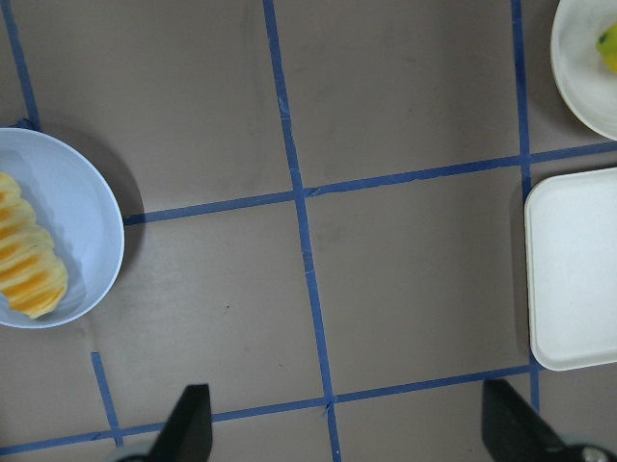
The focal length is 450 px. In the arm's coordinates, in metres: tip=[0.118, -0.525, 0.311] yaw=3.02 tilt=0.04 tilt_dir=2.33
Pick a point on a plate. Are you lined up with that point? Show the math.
Plate: at (81, 222)
Spot straight below the gripper: (312, 244)
Error right in the image ≈ -0.236 m
Error up in the image ≈ 0.030 m
Image right, in the arm's axes = (cos(yaw), sin(yaw)) = (cos(3.02), sin(3.02)) = (-0.993, 0.121)
Image up, in the arm's axes = (-sin(yaw), cos(yaw)) = (-0.121, -0.993)
Move = error right × image right + error up × image up = -0.236 × (-0.993, 0.121) + 0.030 × (-0.121, -0.993) = (0.231, -0.058) m
Goal = tip + move = (0.118, -0.525) + (0.231, -0.058) = (0.349, -0.583) m
Length of the move = √(0.231² + (-0.058)²) = 0.238 m
Lined up (within 0.02 m)? 0.238 ≥ 0.02, so no
